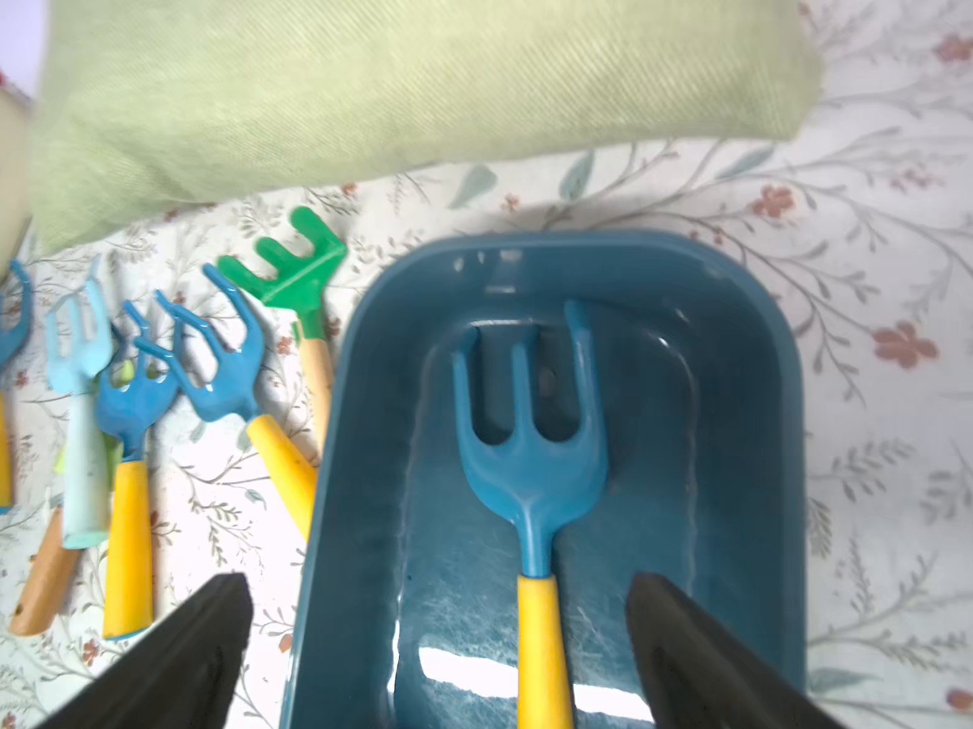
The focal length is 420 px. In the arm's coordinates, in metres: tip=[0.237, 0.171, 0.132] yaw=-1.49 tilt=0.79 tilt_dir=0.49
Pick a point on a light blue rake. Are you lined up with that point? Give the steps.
Light blue rake: pixel (79, 360)
Going straight down, the gripper lands at: (523, 540)
Error right in the picture ≈ -0.347 m
Error up in the picture ≈ 0.106 m
Picture right, in the arm's axes = (cos(yaw), sin(yaw)) = (cos(-1.49), sin(-1.49)) = (0.081, -0.997)
Picture up, in the arm's axes = (-sin(yaw), cos(yaw)) = (0.997, 0.081)
Move = error right * picture right + error up * picture up = -0.347 * (0.081, -0.997) + 0.106 * (0.997, 0.081) = (0.078, 0.355) m
New position = tip + move = (0.237, 0.171) + (0.078, 0.355) = (0.315, 0.526) m
Distance to move = sqrt(0.078^2 + 0.355^2) = 0.363 m
Lined up (within 0.02 m)? 0.363 >= 0.02, so no
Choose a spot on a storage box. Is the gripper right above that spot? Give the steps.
Storage box: pixel (356, 451)
Going straight down, the gripper lands at: (523, 540)
Error right in the picture ≈ -0.068 m
Error up in the picture ≈ 0.036 m
Picture right, in the arm's axes = (cos(yaw), sin(yaw)) = (cos(-1.49), sin(-1.49)) = (0.081, -0.997)
Picture up, in the arm's axes = (-sin(yaw), cos(yaw)) = (0.997, 0.081)
Move = error right * picture right + error up * picture up = -0.068 * (0.081, -0.997) + 0.036 * (0.997, 0.081) = (0.030, 0.071) m
New position = tip + move = (0.237, 0.171) + (0.030, 0.071) = (0.267, 0.242) m
Distance to move = sqrt(0.030^2 + 0.071^2) = 0.077 m
Lined up (within 0.02 m)? 0.077 >= 0.02, so no
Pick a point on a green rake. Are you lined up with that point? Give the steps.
Green rake: pixel (299, 264)
Going straight down, the gripper lands at: (523, 540)
Error right in the picture ≈ -0.140 m
Error up in the picture ≈ 0.151 m
Picture right, in the arm's axes = (cos(yaw), sin(yaw)) = (cos(-1.49), sin(-1.49)) = (0.081, -0.997)
Picture up, in the arm's axes = (-sin(yaw), cos(yaw)) = (0.997, 0.081)
Move = error right * picture right + error up * picture up = -0.140 * (0.081, -0.997) + 0.151 * (0.997, 0.081) = (0.139, 0.152) m
New position = tip + move = (0.237, 0.171) + (0.139, 0.152) = (0.376, 0.323) m
Distance to move = sqrt(0.139^2 + 0.152^2) = 0.206 m
Lined up (within 0.02 m)? 0.206 >= 0.02, so no
